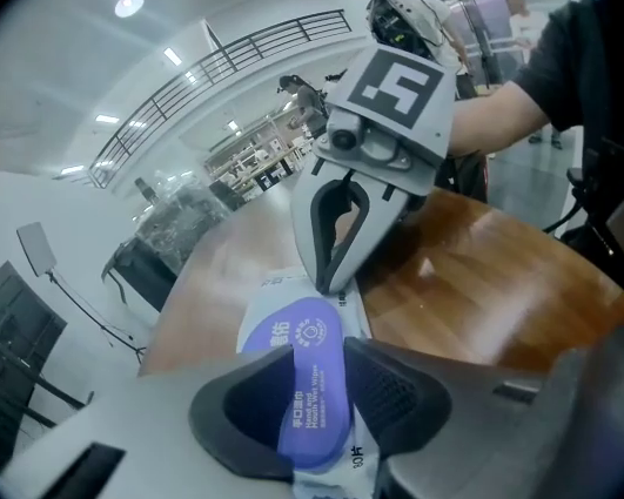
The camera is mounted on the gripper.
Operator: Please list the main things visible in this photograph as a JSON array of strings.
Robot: ["pack of wet wipes with a purple lid", "grey grippers with black fingertips", "black and white square marker", "brown table", "people", "balcony railing", "ceiling lights", "panel on a stand"]
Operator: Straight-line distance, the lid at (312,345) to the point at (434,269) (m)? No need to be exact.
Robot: approximately 0.12 m
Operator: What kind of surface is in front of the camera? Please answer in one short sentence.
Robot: The surface is a glossy brown tabletop with a wood-like appearance.
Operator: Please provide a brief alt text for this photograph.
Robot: Two grippers at a wet wipes pack
